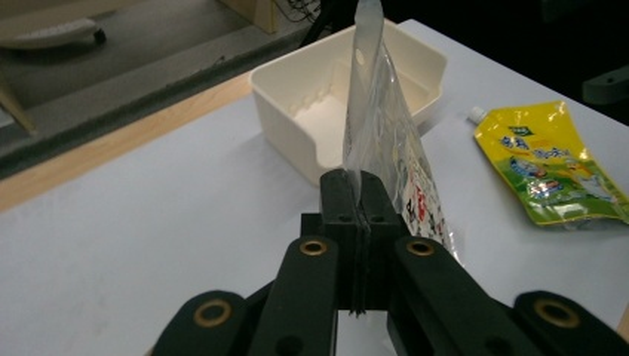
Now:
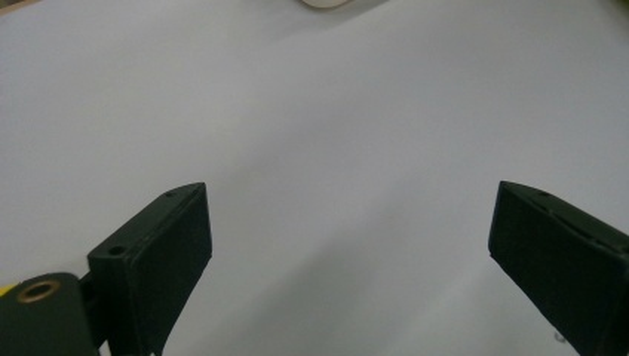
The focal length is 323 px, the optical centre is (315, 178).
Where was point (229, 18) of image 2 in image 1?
[255, 187]
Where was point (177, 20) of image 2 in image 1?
[216, 187]
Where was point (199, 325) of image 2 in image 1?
out of view
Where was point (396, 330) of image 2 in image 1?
out of view
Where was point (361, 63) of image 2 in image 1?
hidden
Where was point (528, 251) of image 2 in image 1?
on the gripper
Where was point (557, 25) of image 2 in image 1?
[469, 202]
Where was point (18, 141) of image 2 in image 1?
[122, 305]
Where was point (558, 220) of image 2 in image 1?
on the gripper
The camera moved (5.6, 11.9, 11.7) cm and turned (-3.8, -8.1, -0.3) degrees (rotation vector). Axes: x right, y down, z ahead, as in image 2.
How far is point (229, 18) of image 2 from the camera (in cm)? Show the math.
In image 1: (255, 187)
Lens distortion: small
Corrected for the turn = (255, 187) rotated by (3.8, 8.1, 0.3) degrees = (301, 165)
Shift in y = 165 - 18 = 147 px
Pixels from centre = 165 - 178 = -13 px
Depth = (focal length * move down - pixels from centre * move ahead) / shift = (323 * 11.9 - (-13) * 11.7) / 147 = (3843.7 - (-152.1)) / 147 = 3995.8 / 147 = 27.2 cm
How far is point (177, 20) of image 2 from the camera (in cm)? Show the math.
In image 1: (216, 187)
Lens distortion: small
Corrected for the turn = (216, 187) rotated by (3.8, 8.1, 0.3) degrees = (264, 165)
Shift in y = 165 - 20 = 145 px
Pixels from centre = 165 - 178 = -13 px
Depth = (focal length * move down - pixels from centre * move ahead) / shift = (323 * 11.9 - (-13) * 11.7) / 145 = (3843.7 - (-152.1)) / 145 = 3995.8 / 145 = 27.6 cm
